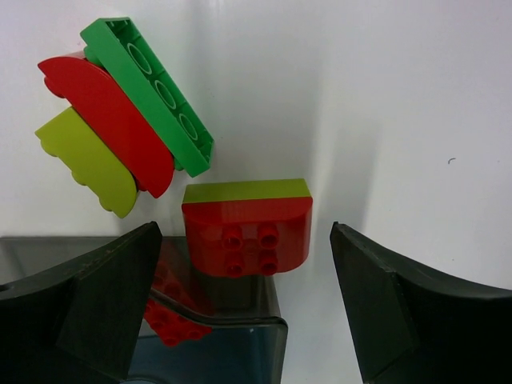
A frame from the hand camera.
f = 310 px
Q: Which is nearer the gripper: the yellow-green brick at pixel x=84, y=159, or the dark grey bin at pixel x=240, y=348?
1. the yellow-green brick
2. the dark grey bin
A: 1.
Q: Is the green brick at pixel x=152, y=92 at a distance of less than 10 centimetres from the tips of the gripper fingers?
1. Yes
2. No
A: 1.
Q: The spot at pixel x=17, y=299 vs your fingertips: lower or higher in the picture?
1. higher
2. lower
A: 2.
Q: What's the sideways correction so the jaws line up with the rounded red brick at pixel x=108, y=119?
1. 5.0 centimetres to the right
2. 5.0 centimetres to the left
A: 2.
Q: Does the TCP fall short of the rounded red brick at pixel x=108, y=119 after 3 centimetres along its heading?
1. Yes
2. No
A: 2.
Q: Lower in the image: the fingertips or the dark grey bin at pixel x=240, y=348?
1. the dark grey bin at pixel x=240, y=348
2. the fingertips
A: 1.
